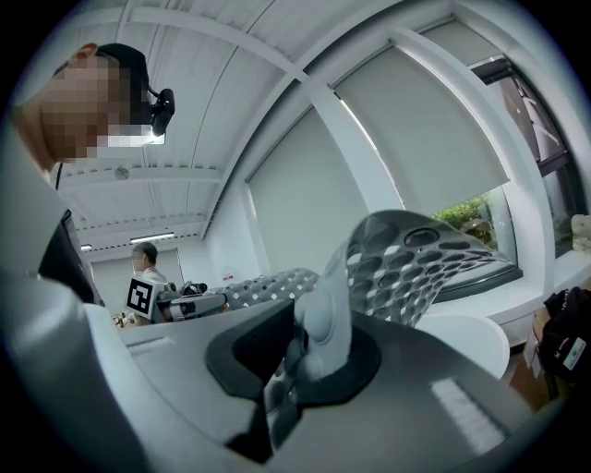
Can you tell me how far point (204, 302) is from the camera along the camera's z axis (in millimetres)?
207

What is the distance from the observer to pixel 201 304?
0.665 ft

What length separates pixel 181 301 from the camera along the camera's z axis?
184 mm
